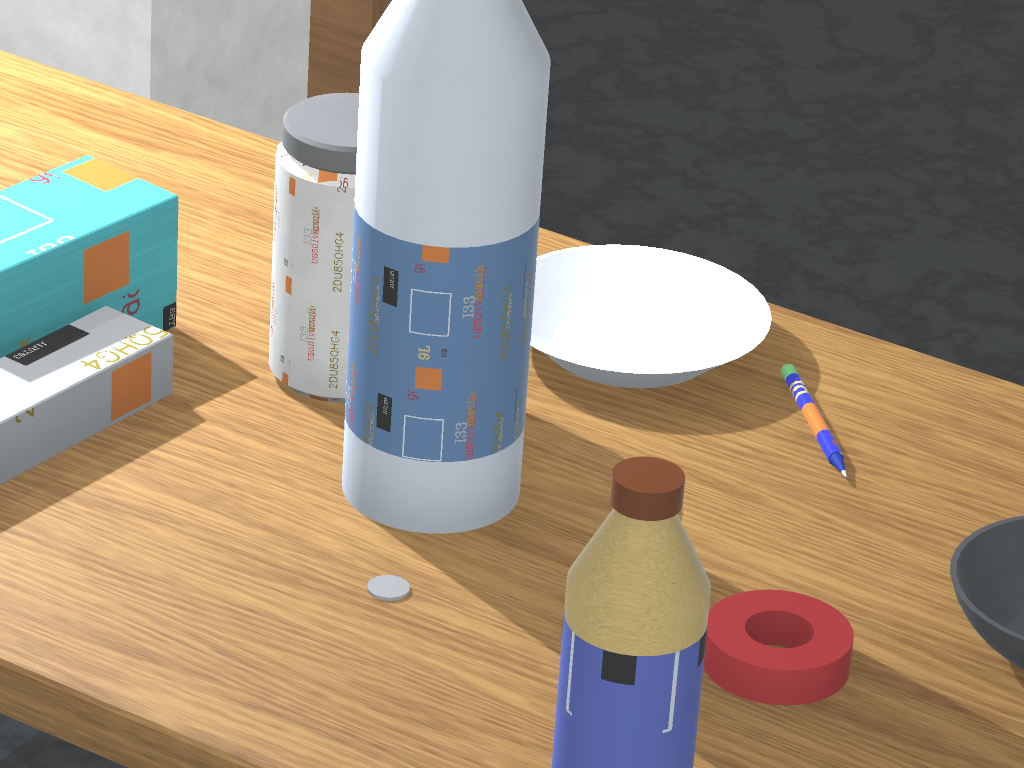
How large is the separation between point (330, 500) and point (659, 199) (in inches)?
86.42

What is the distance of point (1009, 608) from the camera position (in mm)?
1761

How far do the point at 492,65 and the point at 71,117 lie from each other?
557mm

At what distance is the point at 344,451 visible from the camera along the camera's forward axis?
5.978 ft

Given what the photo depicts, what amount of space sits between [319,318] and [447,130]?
212mm

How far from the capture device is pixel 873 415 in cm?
193.3

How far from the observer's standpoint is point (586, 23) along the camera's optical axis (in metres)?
4.397

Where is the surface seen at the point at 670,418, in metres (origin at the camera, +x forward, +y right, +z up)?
(1.918, 0.082, -0.018)

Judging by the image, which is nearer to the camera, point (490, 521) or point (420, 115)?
point (420, 115)

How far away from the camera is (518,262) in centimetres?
175.1

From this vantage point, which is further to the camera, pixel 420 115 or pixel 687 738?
pixel 420 115

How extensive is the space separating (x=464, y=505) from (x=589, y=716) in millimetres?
266

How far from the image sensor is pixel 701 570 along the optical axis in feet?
5.061

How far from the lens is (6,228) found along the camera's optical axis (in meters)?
1.888

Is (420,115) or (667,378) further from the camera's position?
(667,378)

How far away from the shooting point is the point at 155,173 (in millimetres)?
2133

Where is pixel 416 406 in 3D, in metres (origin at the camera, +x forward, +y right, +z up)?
(1.770, -0.045, -0.011)
